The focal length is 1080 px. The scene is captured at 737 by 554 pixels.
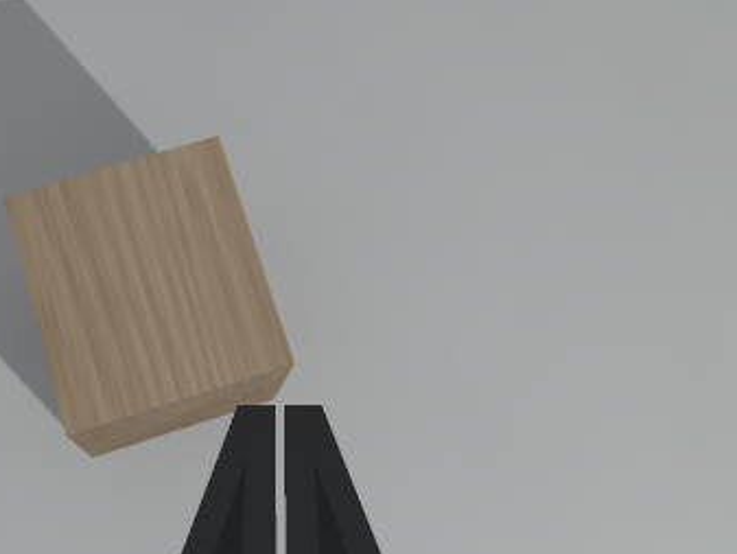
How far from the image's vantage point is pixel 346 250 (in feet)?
0.73

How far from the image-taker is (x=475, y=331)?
0.22m

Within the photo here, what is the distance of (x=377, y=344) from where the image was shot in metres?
0.22

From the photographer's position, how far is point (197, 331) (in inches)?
6.63

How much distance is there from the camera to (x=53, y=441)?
205 mm
